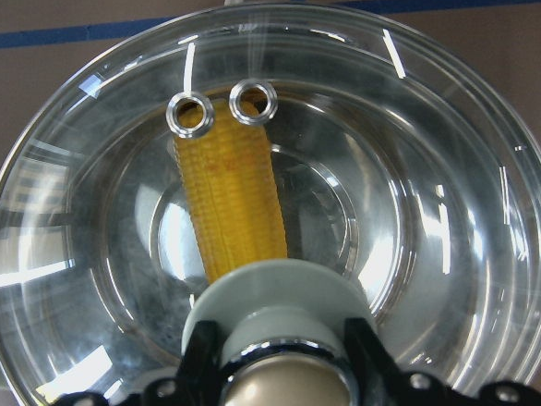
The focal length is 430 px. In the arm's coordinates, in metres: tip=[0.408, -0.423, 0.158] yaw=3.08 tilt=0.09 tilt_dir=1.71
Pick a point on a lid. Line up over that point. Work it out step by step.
Lid: pixel (361, 169)
Where the gripper would land: (260, 222)
Offset right in the image: about 0.061 m
Offset up in the image: about 0.046 m
Image right, in the arm's axes = (cos(yaw), sin(yaw)) = (cos(3.08), sin(3.08)) = (-0.998, 0.062)
Image up, in the arm's axes = (-sin(yaw), cos(yaw)) = (-0.062, -0.998)
Move = offset right * image right + offset up * image up = 0.061 * (-0.998, 0.062) + 0.046 * (-0.062, -0.998) = (-0.064, -0.042) m
Goal = tip + move = (0.408, -0.423) + (-0.064, -0.042) = (0.344, -0.465) m
Length of the move = sqrt((-0.064)^2 + (-0.042)^2) = 0.077 m
Lined up before moving (within 0.02 m)? 0.077 >= 0.02, so no
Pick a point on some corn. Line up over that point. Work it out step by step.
Corn: pixel (225, 166)
Where the gripper would land: (260, 222)
Offset right in the image: about -0.021 m
Offset up in the image: about 0.057 m
Image right, in the arm's axes = (cos(yaw), sin(yaw)) = (cos(3.08), sin(3.08)) = (-0.998, 0.062)
Image up, in the arm's axes = (-sin(yaw), cos(yaw)) = (-0.062, -0.998)
Move = offset right * image right + offset up * image up = -0.021 * (-0.998, 0.062) + 0.057 * (-0.062, -0.998) = (0.017, -0.058) m
Goal = tip + move = (0.408, -0.423) + (0.017, -0.058) = (0.425, -0.481) m
Length of the move = sqrt(0.017^2 + (-0.058)^2) = 0.060 m
Lined up before moving (within 0.02 m)? 0.060 >= 0.02, so no
